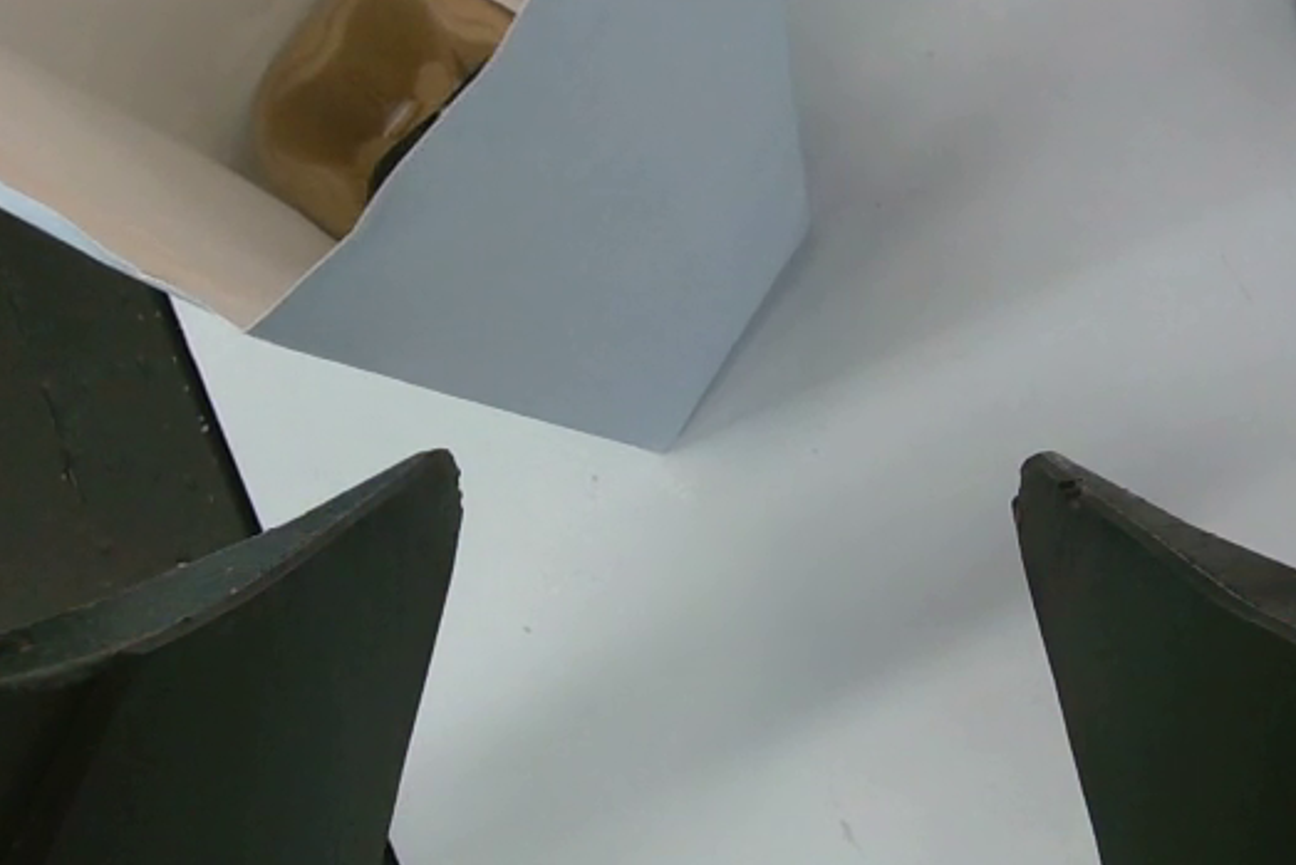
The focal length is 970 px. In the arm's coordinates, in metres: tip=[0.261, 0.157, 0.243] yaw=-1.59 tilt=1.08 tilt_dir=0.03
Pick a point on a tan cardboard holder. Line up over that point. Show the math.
Tan cardboard holder: pixel (365, 68)
Where the gripper would land: (798, 520)
Gap right in the picture: about -0.172 m
Gap up in the picture: about 0.183 m
Picture right, in the arm's axes = (cos(yaw), sin(yaw)) = (cos(-1.59), sin(-1.59)) = (-0.019, -1.000)
Picture up, in the arm's axes = (-sin(yaw), cos(yaw)) = (1.000, -0.019)
Move = gap right * picture right + gap up * picture up = -0.172 * (-0.019, -1.000) + 0.183 * (1.000, -0.019) = (0.186, 0.169) m
Goal = tip + move = (0.261, 0.157) + (0.186, 0.169) = (0.447, 0.326) m
Length of the move = sqrt(0.186^2 + 0.169^2) = 0.251 m
Lined up before moving (within 0.02 m)? 0.251 >= 0.02, so no
